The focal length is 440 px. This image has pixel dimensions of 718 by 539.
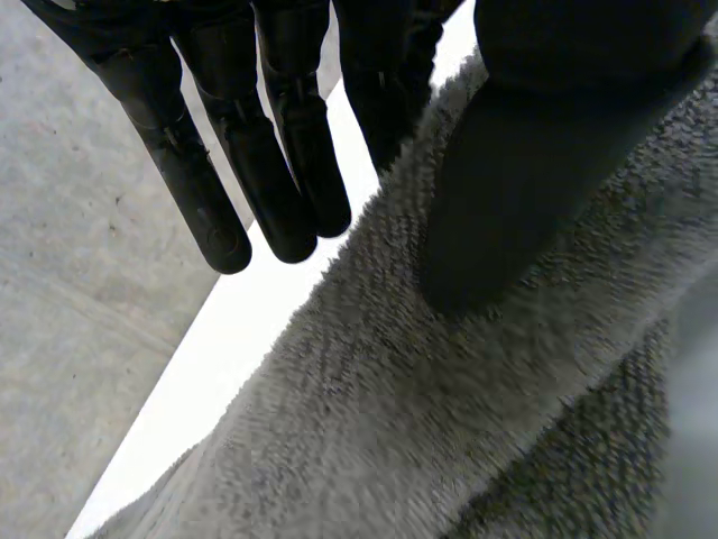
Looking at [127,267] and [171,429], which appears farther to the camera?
[127,267]

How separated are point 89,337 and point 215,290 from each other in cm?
16.4

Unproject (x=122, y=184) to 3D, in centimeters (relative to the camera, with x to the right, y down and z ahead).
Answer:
(-31.8, -11.9, 58.6)

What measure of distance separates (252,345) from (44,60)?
18.33 inches

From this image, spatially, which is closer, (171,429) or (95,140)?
(171,429)

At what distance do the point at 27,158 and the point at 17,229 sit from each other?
88 millimetres

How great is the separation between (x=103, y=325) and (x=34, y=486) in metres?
0.186

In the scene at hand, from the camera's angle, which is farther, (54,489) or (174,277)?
(174,277)

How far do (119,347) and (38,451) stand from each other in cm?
13.6

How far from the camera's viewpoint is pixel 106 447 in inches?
20.70

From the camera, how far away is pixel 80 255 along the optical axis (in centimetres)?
54.3

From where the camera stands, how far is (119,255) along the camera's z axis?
22.44 inches

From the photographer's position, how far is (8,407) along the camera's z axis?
478 millimetres

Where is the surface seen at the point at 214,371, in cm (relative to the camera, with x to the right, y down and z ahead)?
(-15.5, 10.4, 46.9)

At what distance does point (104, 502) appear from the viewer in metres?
0.469

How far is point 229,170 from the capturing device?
68.1 centimetres

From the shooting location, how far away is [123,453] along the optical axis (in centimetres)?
51.0

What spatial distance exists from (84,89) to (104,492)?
0.501 meters

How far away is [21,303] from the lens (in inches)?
19.66

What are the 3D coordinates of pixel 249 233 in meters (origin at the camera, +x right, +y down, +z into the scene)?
(-0.169, -0.062, 0.674)

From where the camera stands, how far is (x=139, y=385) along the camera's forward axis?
1.833ft
